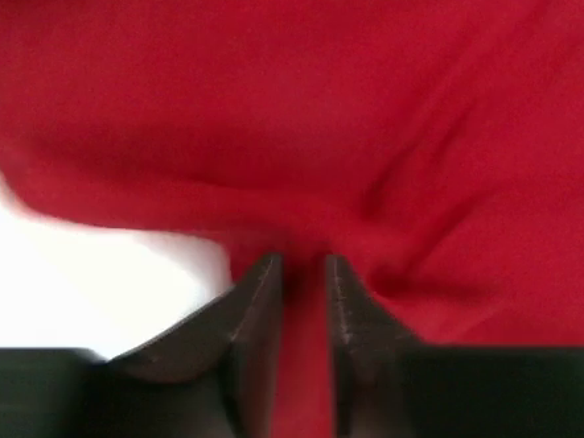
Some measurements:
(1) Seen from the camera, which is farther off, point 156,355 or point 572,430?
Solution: point 156,355
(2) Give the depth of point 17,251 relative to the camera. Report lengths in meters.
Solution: 0.299 m
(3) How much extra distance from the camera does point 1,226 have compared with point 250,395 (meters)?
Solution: 0.208 m
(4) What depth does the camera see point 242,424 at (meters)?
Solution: 0.080 m
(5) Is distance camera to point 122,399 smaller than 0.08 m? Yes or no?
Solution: yes
